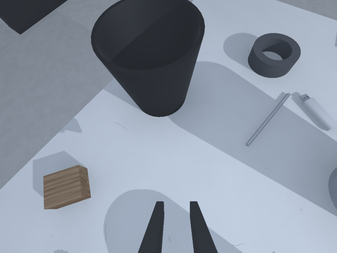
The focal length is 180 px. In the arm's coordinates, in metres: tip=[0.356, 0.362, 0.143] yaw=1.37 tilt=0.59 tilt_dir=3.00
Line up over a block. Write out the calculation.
Block: at (66, 187)
Where the gripper would land: (179, 207)
Gap right in the picture ≈ -0.099 m
Gap up in the picture ≈ 0.016 m
Picture right, in the arm's axes = (cos(yaw), sin(yaw)) = (cos(1.37), sin(1.37)) = (0.199, 0.980)
Picture up, in the arm's axes = (-sin(yaw), cos(yaw)) = (-0.980, 0.199)
Move = gap right × picture right + gap up × picture up = -0.099 × (0.199, 0.980) + 0.016 × (-0.980, 0.199) = (-0.035, -0.094) m
New position = tip + move = (0.356, 0.362) + (-0.035, -0.094) = (0.321, 0.268) m
Length of the move = √((-0.035)² + (-0.094)²) = 0.100 m
Already lined up (within 0.02 m)? 0.100 ≥ 0.02, so no
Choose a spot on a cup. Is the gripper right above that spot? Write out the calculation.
Cup: at (151, 47)
Where the gripper would land: (179, 207)
Gap right in the picture ≈ -0.025 m
Gap up in the picture ≈ 0.150 m
Picture right, in the arm's axes = (cos(yaw), sin(yaw)) = (cos(1.37), sin(1.37)) = (0.199, 0.980)
Picture up, in the arm's axes = (-sin(yaw), cos(yaw)) = (-0.980, 0.199)
Move = gap right × picture right + gap up × picture up = -0.025 × (0.199, 0.980) + 0.150 × (-0.980, 0.199) = (-0.152, 0.005) m
New position = tip + move = (0.356, 0.362) + (-0.152, 0.005) = (0.204, 0.367) m
Length of the move = √((-0.152)² + 0.005²) = 0.152 m
Lined up (within 0.02 m)? 0.152 ≥ 0.02, so no
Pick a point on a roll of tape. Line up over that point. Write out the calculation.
Roll of tape: at (276, 47)
Where the gripper would land: (179, 207)
Gap right in the picture ≈ 0.118 m
Gap up in the picture ≈ 0.174 m
Picture right, in the arm's axes = (cos(yaw), sin(yaw)) = (cos(1.37), sin(1.37)) = (0.199, 0.980)
Picture up, in the arm's axes = (-sin(yaw), cos(yaw)) = (-0.980, 0.199)
Move = gap right × picture right + gap up × picture up = 0.118 × (0.199, 0.980) + 0.174 × (-0.980, 0.199) = (-0.147, 0.150) m
New position = tip + move = (0.356, 0.362) + (-0.147, 0.150) = (0.209, 0.512) m
Length of the move = √((-0.147)² + 0.150²) = 0.210 m
Already lined up (within 0.02 m)? 0.210 ≥ 0.02, so no
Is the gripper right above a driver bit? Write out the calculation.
Driver bit: at (267, 120)
Where the gripper would land: (179, 207)
Gap right in the picture ≈ 0.091 m
Gap up in the picture ≈ 0.082 m
Picture right, in the arm's axes = (cos(yaw), sin(yaw)) = (cos(1.37), sin(1.37)) = (0.199, 0.980)
Picture up, in the arm's axes = (-sin(yaw), cos(yaw)) = (-0.980, 0.199)
Move = gap right × picture right + gap up × picture up = 0.091 × (0.199, 0.980) + 0.082 × (-0.980, 0.199) = (-0.062, 0.105) m
New position = tip + move = (0.356, 0.362) + (-0.062, 0.105) = (0.294, 0.467) m
Length of the move = √((-0.062)² + 0.105²) = 0.122 m
Lined up (within 0.02 m)? 0.122 ≥ 0.02, so no
